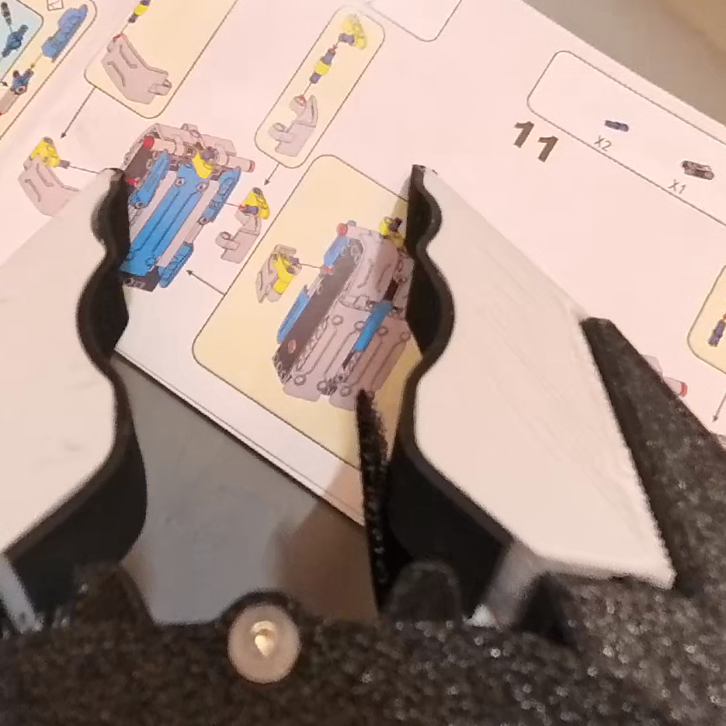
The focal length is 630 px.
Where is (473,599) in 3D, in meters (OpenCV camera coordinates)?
(0.011, 0.025, 0.078)

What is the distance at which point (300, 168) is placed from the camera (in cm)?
13.8

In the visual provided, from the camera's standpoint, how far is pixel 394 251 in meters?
0.15

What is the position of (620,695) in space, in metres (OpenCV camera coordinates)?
(0.019, 0.024, 0.058)

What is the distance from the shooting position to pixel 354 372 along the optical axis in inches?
5.76

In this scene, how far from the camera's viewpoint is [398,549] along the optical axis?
0.15 m

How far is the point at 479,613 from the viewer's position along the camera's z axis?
0.257 ft

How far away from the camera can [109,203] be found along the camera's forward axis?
11.0 centimetres

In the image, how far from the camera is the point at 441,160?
0.15m

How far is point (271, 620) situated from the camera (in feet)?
0.20

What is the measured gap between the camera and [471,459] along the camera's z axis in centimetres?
7.7
